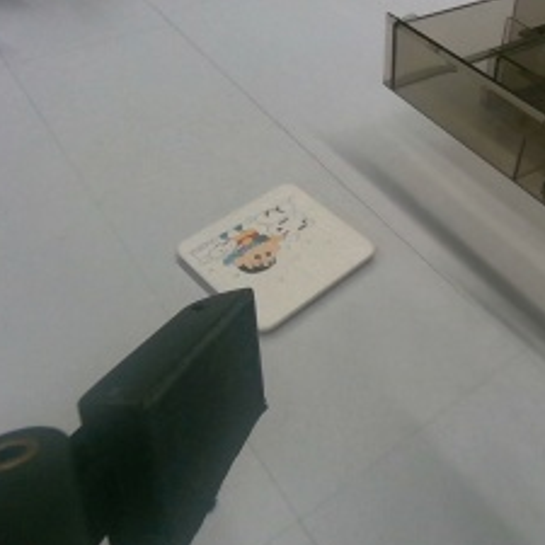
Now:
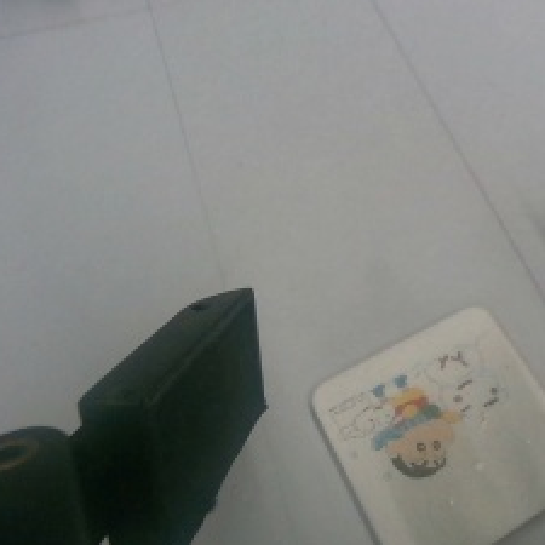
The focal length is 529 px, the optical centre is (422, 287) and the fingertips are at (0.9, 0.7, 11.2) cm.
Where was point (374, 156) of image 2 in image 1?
[202, 122]
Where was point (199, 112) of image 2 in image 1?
[62, 119]
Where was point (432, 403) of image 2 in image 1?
[262, 234]
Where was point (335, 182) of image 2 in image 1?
[176, 141]
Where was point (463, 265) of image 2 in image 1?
[274, 165]
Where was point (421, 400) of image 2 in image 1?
[254, 234]
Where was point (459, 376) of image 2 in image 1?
[278, 218]
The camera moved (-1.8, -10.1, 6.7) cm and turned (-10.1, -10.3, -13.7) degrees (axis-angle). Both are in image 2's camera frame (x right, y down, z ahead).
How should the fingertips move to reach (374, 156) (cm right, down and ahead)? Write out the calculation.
Same point in image 1: (202, 122)
Lens distortion: small
With the camera's turn undone = (202, 122) rotated by (10.1, 10.3, 13.7) degrees = (350, -14)
Parallax in y = -14 - 156 = -170 px
Pixels from centre = -14 - 287 = -301 px
Depth = (focal length × move down - pixels from centre × move ahead) / parallax = (529 × (-10.1) - (-301) × 6.7) / (-170) = (-5342.9 - (-2016.7)) / (-170) = -3326.2 / (-170) = 19.6 cm
Right of the camera = (x - centre x) × depth / focal length = (374 - 422) × 19.6 / 529 = -1.8 cm
Down from the camera = (y - centre y) × depth / focal length = (156 - 287) × 19.6 / 529 = -4.9 cm
From the fingertips = (right, down, depth) - fingertips = (-1.8, -4.9, 19.6) - (0.9, 0.7, 11.2) = (-2.7, -5.6, 8.4) cm
Between the fingers? no
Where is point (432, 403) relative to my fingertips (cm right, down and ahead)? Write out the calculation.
Same point in image 1: (262, 234)
Lens distortion: small
With the camera's turn undone = (262, 234) rotated by (10.1, 10.3, 13.7) degrees = (385, 116)
Parallax in y = 116 - 403 = -287 px
Pixels from centre = 116 - 287 = -171 px
Depth = (focal length × move down - pixels from centre × move ahead) / parallax = (529 × (-10.1) - (-171) × 6.7) / (-287) = (-5342.9 - (-1145.7)) / (-287) = -4197.2 / (-287) = 14.6 cm
Right of the camera = (x - centre x) × depth / focal length = (432 - 422) × 14.6 / 529 = 0.3 cm
Down from the camera = (y - centre y) × depth / focal length = (403 - 287) × 14.6 / 529 = 3.2 cm
From the fingertips = (right, down, depth) - fingertips = (0.3, 3.2, 14.6) - (0.9, 0.7, 11.2) = (-0.6, 2.5, 3.4) cm
Between the fingers? no
